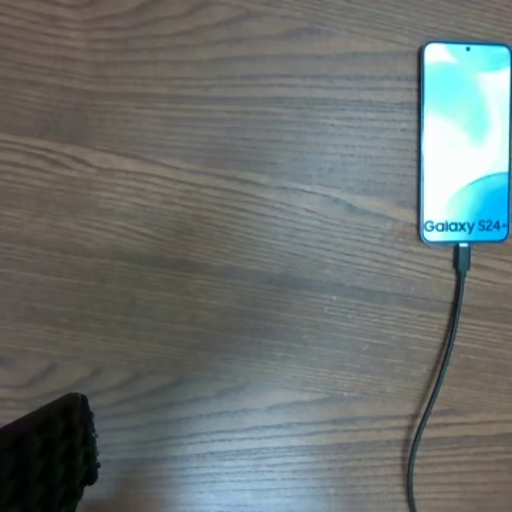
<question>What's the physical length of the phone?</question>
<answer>Along its longest axis, the phone measures 15.6 centimeters.</answer>
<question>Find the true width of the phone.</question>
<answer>The span of the phone from edge to edge is 7.4 centimeters.</answer>
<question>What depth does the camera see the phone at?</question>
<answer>The phone lies at roughly 36.1 centimeters from the camera.</answer>
